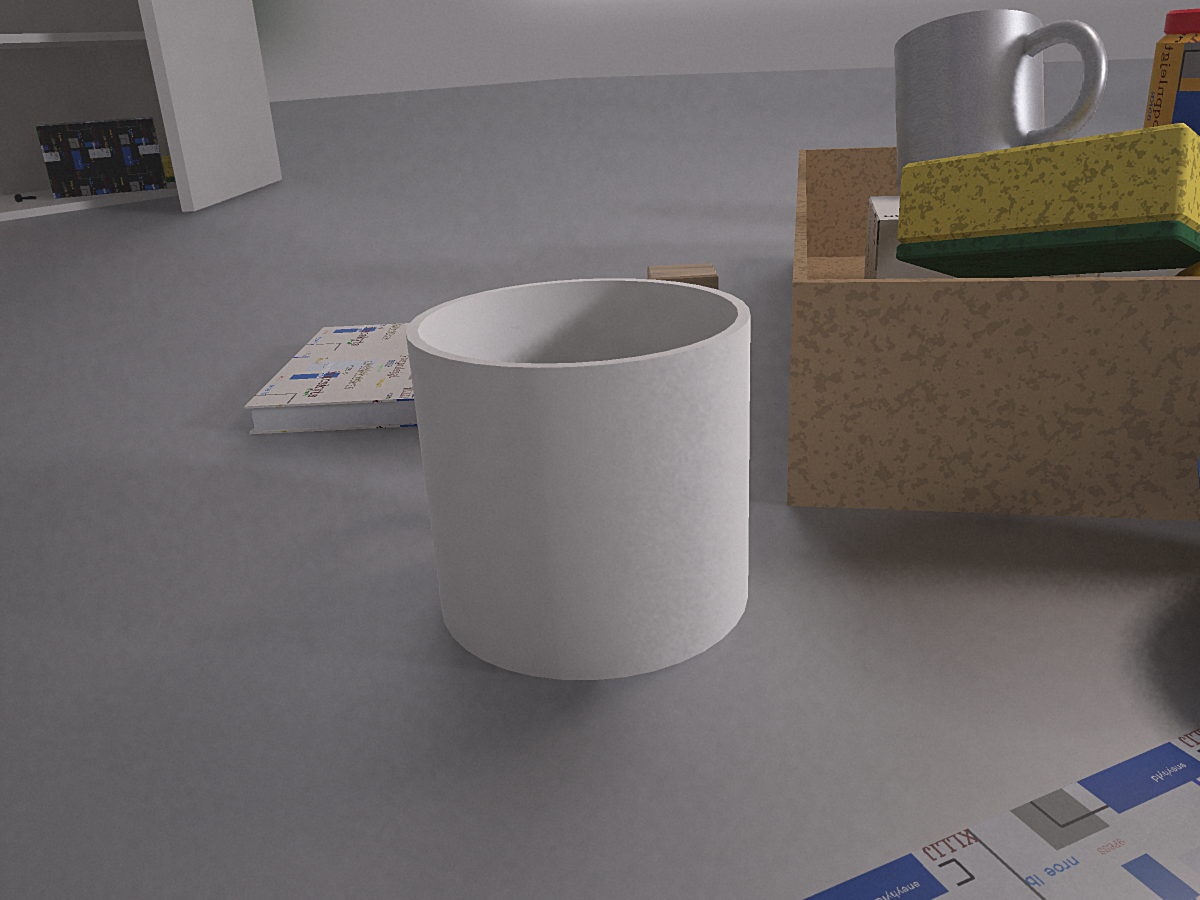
Operator: The mug @ <986, 84> is how far from the camera?
Robot: approximately 46.5 centimeters
Operator: I'd like the distance from the camera to the sponge @ <1057, 207>.
Robot: approximately 33.4 centimeters
Operator: Which of the two, the point at <616, 669> or the point at <860, 567>, is further from the camera?
Robot: the point at <860, 567>
Operator: What's the camera's distance to the point at <1073, 263>?
Robot: approximately 36.5 centimeters
